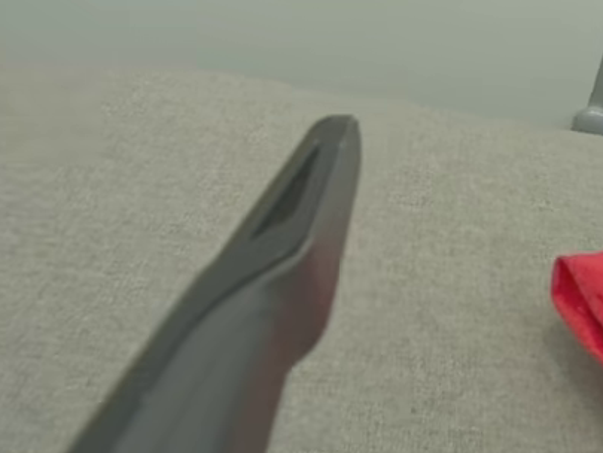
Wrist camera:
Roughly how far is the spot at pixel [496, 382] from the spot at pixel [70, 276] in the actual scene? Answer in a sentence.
The spot at pixel [496, 382] and the spot at pixel [70, 276] are 164 mm apart.
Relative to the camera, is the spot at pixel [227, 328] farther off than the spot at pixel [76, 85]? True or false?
False
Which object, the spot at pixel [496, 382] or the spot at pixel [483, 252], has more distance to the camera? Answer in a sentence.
Of the spot at pixel [496, 382] and the spot at pixel [483, 252], the more distant from the viewpoint is the spot at pixel [483, 252].
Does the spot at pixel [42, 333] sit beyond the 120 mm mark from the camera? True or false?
True
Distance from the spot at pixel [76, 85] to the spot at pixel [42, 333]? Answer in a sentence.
From the spot at pixel [42, 333] to the spot at pixel [76, 85] it is 180 mm.
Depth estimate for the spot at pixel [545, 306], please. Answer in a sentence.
In this image, the depth of the spot at pixel [545, 306] is roughly 293 mm.
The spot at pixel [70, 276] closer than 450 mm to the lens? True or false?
True
